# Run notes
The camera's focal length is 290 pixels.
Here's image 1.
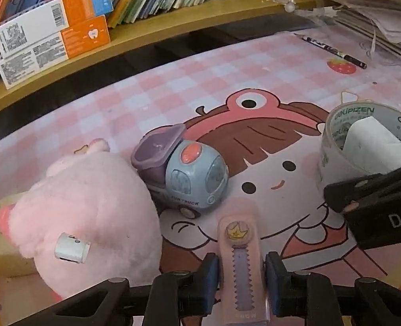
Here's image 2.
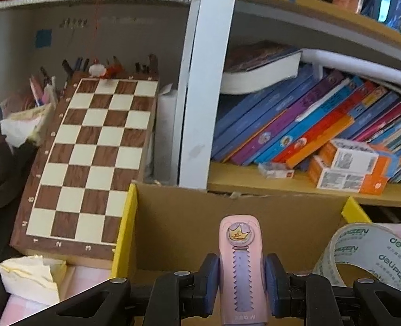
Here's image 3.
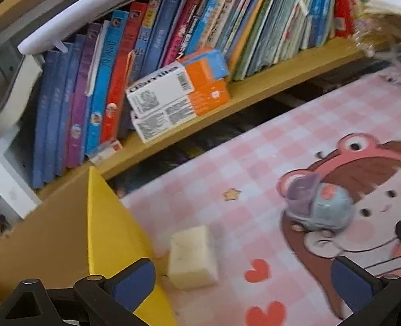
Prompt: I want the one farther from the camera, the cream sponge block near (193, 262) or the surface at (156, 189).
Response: The surface at (156, 189) is further.

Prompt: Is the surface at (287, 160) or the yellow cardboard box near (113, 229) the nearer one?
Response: It's the yellow cardboard box near (113, 229).

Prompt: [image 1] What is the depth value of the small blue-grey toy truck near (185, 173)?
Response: It's about 0.175 m away.

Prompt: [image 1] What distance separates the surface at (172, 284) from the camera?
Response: 0.091 m.

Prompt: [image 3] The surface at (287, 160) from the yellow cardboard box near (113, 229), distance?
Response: Close to 0.224 m.

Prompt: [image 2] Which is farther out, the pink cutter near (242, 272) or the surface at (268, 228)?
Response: The surface at (268, 228) lies farther out.

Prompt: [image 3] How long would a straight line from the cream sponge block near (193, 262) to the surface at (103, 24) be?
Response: Best guess: 0.359 m.

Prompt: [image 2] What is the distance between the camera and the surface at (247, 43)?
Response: I'd estimate 0.606 m.

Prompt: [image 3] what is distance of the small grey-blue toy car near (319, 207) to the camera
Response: Estimated at 0.239 m.

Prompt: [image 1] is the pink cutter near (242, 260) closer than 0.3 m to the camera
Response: yes

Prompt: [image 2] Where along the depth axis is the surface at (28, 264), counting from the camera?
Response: Around 0.259 m.

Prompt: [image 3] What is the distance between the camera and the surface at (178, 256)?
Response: Close to 0.269 m.

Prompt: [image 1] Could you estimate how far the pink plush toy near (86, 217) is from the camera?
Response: The camera is 0.115 m from the pink plush toy near (86, 217).

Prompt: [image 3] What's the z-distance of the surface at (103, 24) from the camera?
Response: It's roughly 0.394 m from the lens.

